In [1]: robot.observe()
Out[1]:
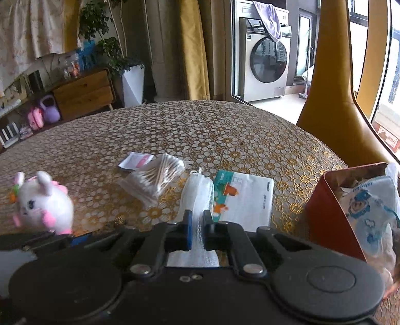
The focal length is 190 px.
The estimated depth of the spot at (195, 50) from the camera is 51 in.
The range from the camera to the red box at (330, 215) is 7 in.
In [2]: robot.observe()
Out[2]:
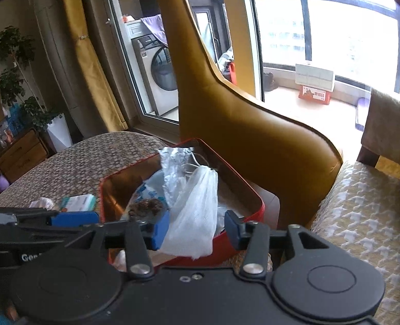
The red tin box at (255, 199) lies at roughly 8 in from the camera.
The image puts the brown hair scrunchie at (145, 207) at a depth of 9 in.
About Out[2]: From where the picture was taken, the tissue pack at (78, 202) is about 12 in away.
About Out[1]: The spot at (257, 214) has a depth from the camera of 8 in.
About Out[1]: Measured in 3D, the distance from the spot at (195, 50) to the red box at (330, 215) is 58 in.
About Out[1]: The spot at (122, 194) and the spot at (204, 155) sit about 6 in from each other.
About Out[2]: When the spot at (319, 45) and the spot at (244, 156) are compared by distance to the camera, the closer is the spot at (244, 156).
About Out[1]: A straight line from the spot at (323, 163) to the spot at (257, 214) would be 8 in long.
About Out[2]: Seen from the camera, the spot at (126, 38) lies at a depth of 49 in.
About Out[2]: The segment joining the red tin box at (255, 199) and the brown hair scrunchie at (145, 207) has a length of 5 in.
